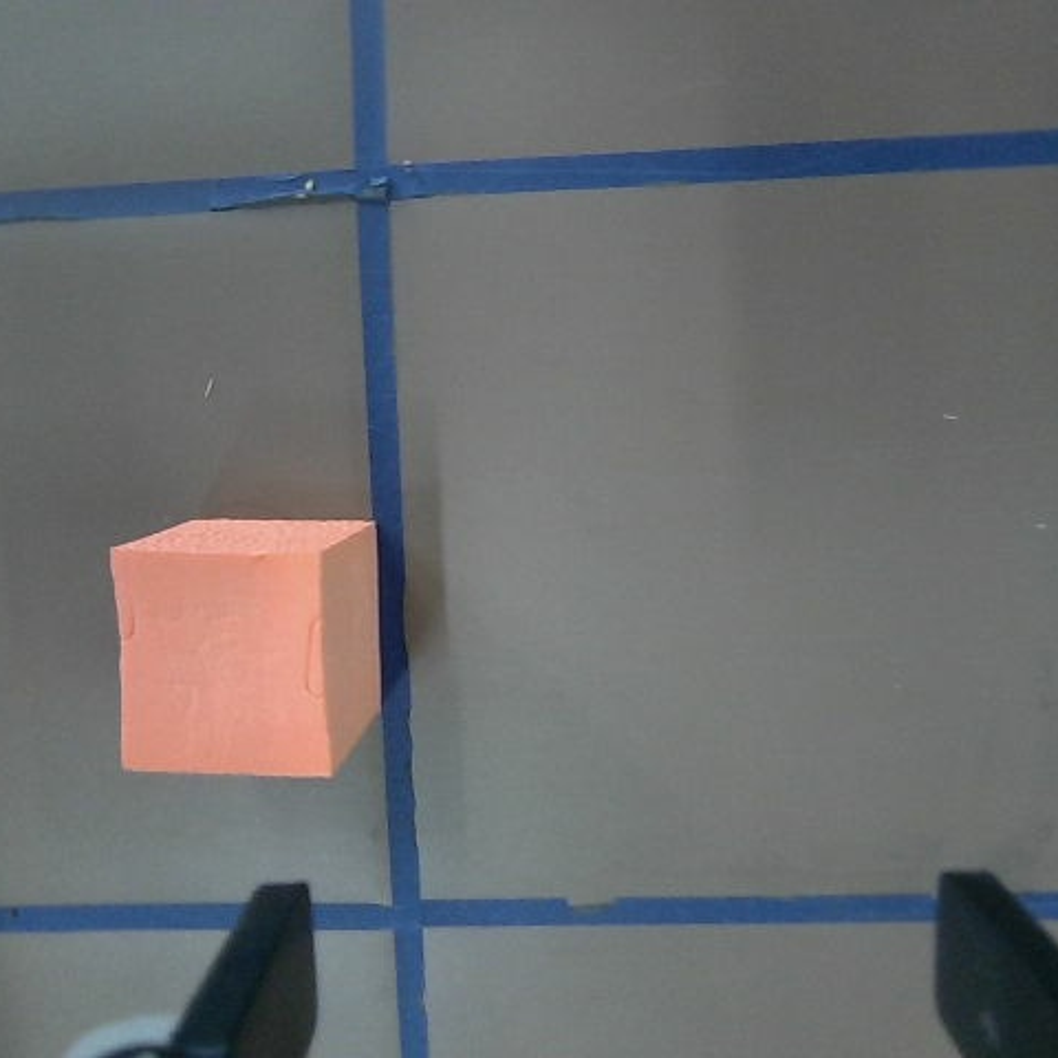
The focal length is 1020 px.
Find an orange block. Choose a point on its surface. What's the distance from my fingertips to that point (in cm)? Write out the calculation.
Where the fingertips would meet: pixel (618, 900), depth: about 16.0 cm
Orange block: pixel (252, 651), depth: about 27.0 cm
Ahead = object depth - fingertip depth = 27.0 - 16.0 = 11.0 cm
Right of the fingertips: about -8.8 cm
Down from the fingertips: about -2.6 cm
Straight-line distance = sqrt(ahead^2 + right^2 + down^2) = sqrt(11.0^2 + (-8.8)^2 + (-2.6)^2) = 14.3 cm
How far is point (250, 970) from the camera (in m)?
0.120
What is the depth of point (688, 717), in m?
0.328
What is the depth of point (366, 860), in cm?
34.2
